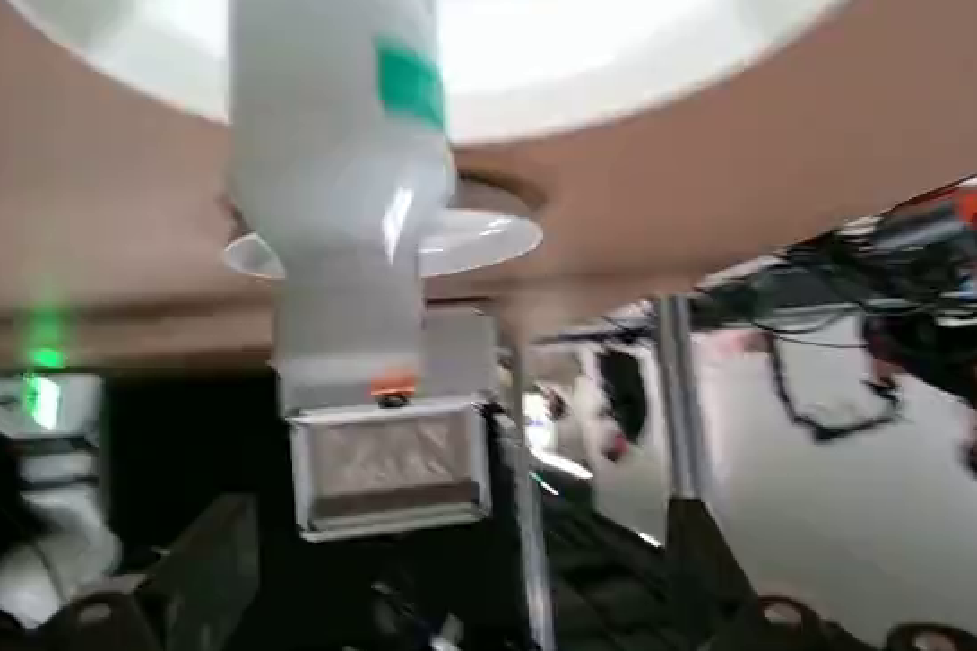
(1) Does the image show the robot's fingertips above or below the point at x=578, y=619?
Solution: above
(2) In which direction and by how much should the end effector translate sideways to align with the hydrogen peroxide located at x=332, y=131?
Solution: left by 2.4 cm
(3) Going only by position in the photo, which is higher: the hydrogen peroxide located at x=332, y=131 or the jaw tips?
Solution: the hydrogen peroxide located at x=332, y=131
